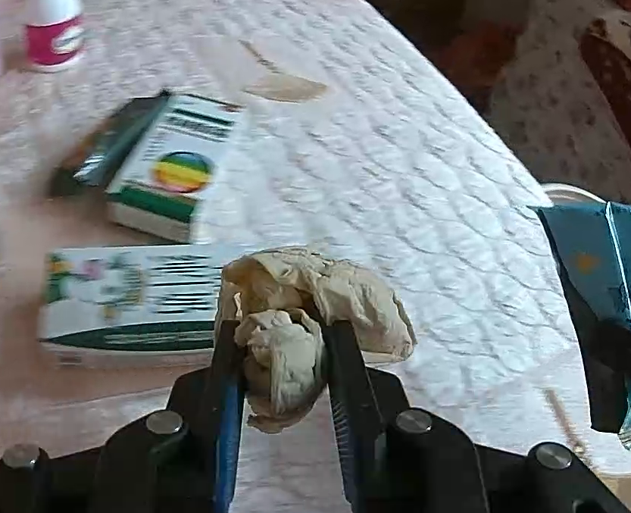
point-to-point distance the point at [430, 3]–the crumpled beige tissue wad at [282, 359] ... 60.1 inches
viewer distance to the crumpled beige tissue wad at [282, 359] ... 3.9 inches
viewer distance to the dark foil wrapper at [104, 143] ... 9.4 inches
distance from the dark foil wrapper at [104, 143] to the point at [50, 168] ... 2.1 inches
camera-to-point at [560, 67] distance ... 31.4 inches
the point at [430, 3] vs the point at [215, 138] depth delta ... 41.4 inches
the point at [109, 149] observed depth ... 9.4 inches
